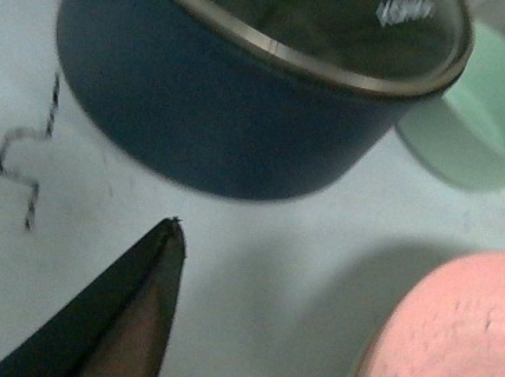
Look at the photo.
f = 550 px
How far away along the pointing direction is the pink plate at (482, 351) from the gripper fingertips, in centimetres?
7.1
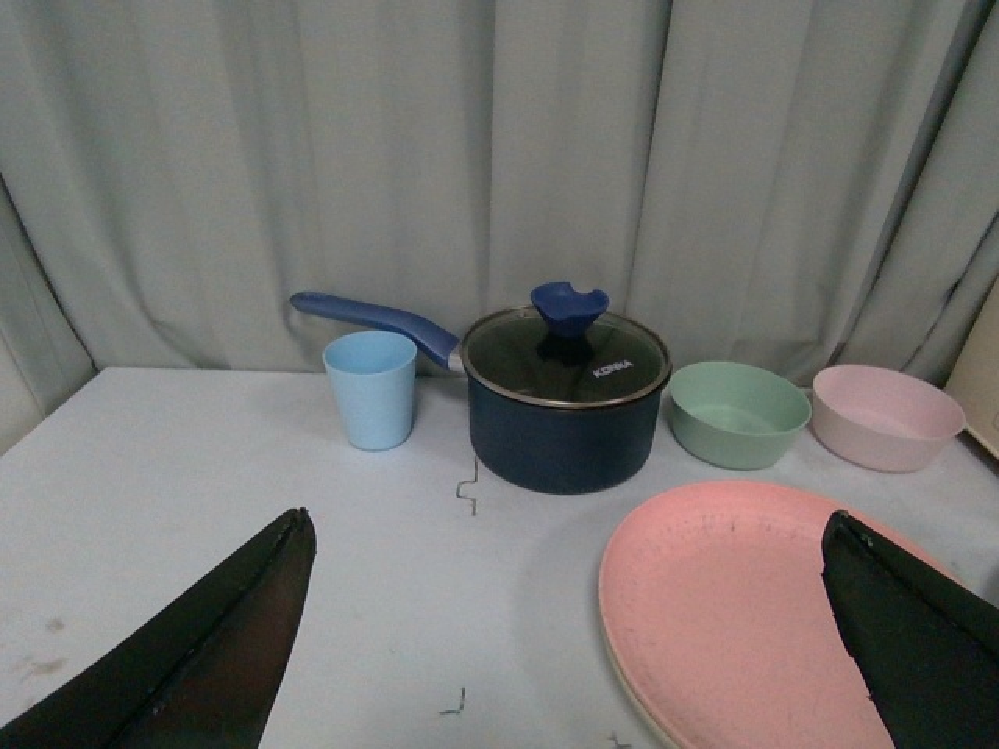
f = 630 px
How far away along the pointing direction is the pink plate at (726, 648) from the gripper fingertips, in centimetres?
16.2
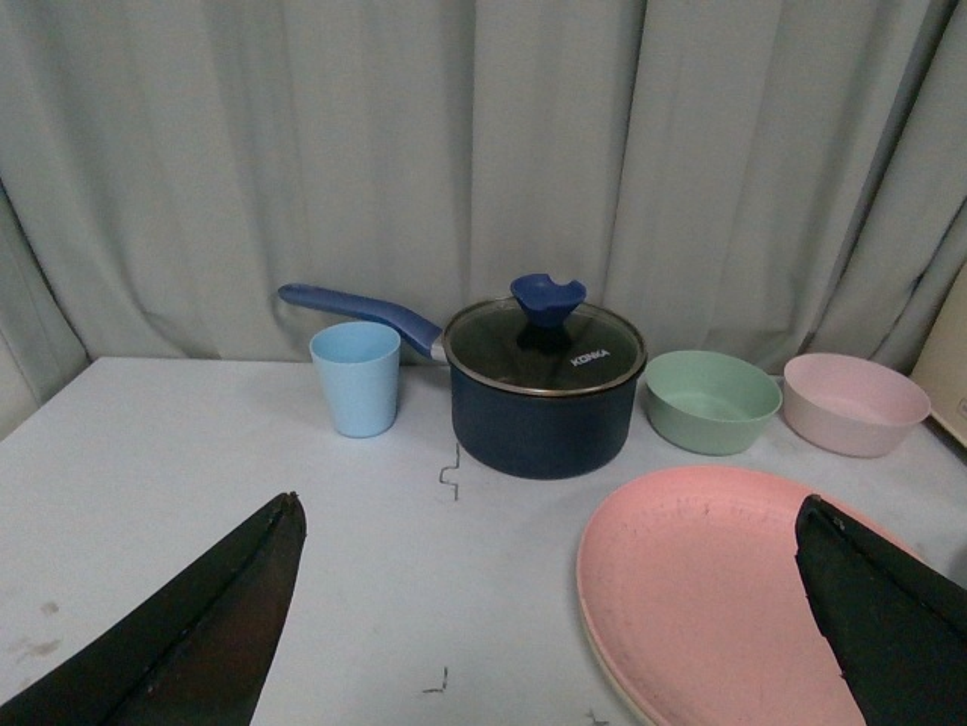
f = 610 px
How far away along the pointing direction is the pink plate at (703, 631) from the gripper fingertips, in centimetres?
16.0
